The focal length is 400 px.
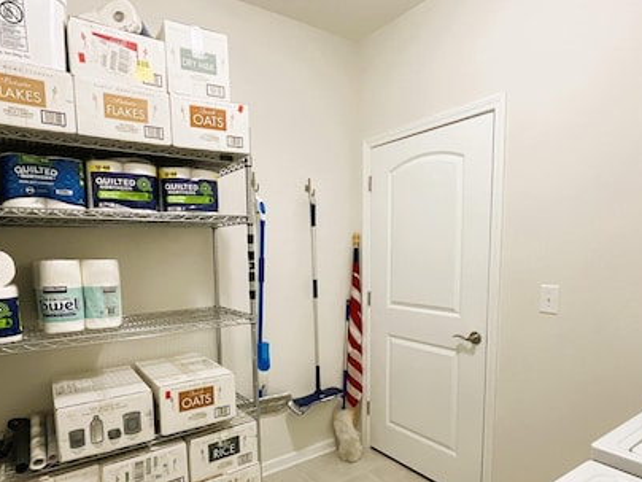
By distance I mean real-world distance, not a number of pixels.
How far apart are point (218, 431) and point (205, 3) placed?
2.08 meters

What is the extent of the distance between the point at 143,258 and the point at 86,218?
0.45 m

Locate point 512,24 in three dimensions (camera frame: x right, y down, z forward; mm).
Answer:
(832, -922, 1919)

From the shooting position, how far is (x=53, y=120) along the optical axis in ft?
4.32

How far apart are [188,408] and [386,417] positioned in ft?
4.69

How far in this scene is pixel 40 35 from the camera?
4.29 feet

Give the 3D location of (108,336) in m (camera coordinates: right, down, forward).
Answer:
(-0.78, 0.36, 1.41)

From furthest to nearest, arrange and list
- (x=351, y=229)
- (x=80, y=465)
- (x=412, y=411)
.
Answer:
(x=351, y=229), (x=412, y=411), (x=80, y=465)

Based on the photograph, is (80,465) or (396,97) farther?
(396,97)

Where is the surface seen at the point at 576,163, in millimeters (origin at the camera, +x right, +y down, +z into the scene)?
(1015, -293, 1686)

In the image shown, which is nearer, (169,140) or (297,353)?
(169,140)

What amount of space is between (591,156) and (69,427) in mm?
2174

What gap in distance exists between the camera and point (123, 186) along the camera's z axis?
1501 millimetres

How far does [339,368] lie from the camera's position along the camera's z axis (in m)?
2.61

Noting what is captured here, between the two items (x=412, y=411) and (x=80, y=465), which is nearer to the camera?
(x=80, y=465)

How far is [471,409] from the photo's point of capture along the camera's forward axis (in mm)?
2000

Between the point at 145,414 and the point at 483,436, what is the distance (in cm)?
161

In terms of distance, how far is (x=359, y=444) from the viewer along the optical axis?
2443mm

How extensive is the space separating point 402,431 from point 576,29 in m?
2.14

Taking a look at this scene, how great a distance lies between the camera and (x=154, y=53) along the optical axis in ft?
5.00

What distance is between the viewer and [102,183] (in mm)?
1462

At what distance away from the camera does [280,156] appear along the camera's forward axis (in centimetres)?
237

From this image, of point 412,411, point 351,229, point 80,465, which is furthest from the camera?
point 351,229
